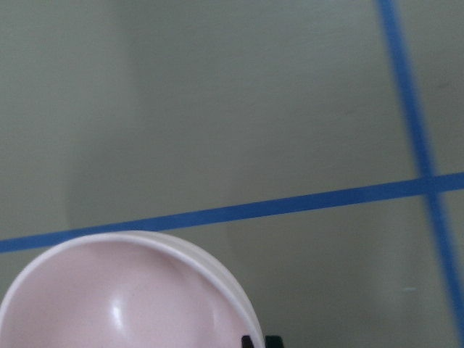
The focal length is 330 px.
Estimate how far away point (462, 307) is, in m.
0.198
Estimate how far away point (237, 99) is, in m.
0.217
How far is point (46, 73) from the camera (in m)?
0.244
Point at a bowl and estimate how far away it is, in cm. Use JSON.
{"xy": [109, 289], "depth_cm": 18.8}
